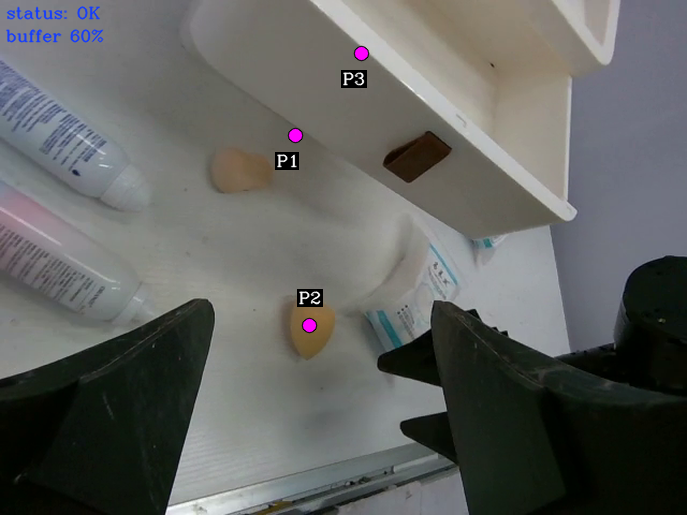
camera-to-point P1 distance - 44.2 cm
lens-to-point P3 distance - 19.4 cm
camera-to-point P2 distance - 37.0 cm
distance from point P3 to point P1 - 25.7 cm
